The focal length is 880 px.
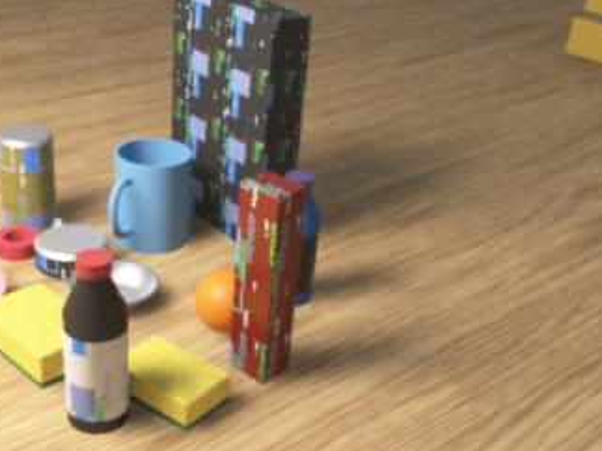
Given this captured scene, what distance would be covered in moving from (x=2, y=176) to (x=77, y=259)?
0.396m

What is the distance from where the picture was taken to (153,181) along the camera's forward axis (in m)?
1.019

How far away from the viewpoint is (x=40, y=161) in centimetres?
103.9

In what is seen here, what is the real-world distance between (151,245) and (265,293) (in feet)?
0.962

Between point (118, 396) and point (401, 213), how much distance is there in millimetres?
589

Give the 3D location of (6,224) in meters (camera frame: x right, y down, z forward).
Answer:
(-0.366, -0.002, 1.077)

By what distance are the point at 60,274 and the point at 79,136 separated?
453 mm

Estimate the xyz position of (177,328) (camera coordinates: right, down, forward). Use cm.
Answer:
(-13.1, 11.0, 92.2)

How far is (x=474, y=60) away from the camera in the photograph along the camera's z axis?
1.973m

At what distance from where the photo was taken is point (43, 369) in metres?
0.799

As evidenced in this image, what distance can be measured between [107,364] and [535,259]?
62.7 cm

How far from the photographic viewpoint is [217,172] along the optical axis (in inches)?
43.52

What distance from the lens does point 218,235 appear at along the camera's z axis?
3.682 feet

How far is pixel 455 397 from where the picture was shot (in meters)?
0.861

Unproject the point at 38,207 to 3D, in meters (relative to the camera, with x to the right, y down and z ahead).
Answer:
(-0.321, -0.022, 1.062)

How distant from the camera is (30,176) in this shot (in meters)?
1.040

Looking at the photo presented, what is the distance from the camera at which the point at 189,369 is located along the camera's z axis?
805 mm
